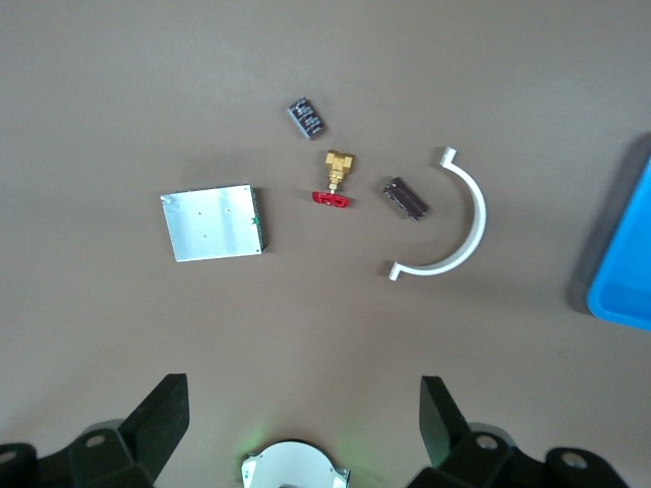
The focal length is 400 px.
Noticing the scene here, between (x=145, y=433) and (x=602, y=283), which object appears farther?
(x=602, y=283)

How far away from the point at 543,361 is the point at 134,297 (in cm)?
65.8

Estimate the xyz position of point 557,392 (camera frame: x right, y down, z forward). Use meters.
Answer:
(0.368, 0.232, 0.627)

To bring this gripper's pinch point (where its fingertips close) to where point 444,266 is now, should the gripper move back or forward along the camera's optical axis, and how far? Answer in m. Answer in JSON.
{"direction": "forward", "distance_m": 0.394}

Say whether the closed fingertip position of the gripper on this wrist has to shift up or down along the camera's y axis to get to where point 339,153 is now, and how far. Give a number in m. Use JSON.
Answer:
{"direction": "up", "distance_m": 0.193}

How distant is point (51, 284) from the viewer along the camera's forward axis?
63.8cm

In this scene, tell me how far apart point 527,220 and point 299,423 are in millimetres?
493

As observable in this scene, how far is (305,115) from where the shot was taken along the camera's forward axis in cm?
51.4

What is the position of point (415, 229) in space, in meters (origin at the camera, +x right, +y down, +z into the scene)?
(0.125, -0.028, 0.570)

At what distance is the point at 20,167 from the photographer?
586 millimetres

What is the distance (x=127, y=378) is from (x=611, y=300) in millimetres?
785

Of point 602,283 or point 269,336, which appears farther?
point 269,336

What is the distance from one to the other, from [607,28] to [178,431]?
24.44 inches

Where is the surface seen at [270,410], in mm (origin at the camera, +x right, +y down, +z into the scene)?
(-101, 279, 676)

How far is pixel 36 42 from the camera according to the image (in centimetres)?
53.4

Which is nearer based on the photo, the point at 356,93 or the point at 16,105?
the point at 356,93

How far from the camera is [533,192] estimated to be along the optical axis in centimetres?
54.2

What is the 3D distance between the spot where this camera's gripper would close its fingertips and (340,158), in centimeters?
40.8

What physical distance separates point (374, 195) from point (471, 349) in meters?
0.287

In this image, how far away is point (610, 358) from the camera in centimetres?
60.4

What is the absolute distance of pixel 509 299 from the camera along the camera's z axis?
58.9 cm

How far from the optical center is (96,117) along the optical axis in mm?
557

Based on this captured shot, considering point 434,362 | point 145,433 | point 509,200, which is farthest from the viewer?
point 434,362

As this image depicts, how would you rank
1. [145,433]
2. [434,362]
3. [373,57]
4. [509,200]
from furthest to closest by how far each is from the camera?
[434,362]
[509,200]
[373,57]
[145,433]

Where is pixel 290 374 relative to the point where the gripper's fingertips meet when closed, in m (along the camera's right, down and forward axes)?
(-0.053, 0.148, 0.489)

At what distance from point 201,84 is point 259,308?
1.104 feet

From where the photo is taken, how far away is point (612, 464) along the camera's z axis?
657 millimetres
